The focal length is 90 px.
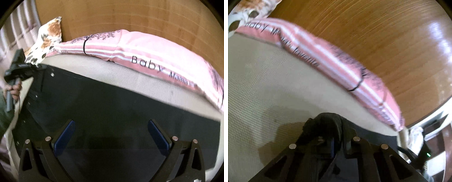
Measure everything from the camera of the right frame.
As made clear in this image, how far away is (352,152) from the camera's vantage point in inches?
2.45

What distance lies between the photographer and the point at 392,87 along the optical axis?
1.656 feet

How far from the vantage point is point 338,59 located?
0.227 metres

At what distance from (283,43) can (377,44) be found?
35.7 cm

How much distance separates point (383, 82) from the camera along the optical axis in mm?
486

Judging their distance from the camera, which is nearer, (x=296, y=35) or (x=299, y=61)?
(x=296, y=35)

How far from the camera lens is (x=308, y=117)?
0.162m

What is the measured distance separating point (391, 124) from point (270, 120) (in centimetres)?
55.3

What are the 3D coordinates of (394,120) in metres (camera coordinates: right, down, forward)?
(0.304, 0.162, 0.426)

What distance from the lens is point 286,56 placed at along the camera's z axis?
0.184m

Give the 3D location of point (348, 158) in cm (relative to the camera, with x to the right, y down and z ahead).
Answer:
(0.7, 5.4, 5.9)

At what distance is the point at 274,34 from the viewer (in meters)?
0.142

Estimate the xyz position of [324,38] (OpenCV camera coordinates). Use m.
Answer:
(-0.064, -0.224, 0.340)

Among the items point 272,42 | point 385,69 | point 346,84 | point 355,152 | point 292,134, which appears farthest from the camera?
point 385,69

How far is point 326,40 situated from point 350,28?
0.115m

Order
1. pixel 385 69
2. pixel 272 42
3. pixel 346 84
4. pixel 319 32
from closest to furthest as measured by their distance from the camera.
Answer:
pixel 272 42
pixel 346 84
pixel 319 32
pixel 385 69

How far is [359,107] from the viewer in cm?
31.3

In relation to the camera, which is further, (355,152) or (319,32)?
(319,32)

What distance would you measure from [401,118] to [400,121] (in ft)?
0.084

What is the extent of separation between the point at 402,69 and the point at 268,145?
23.23 inches

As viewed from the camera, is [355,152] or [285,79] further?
[285,79]

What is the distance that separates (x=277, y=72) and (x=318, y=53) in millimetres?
104

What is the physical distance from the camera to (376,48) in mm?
356
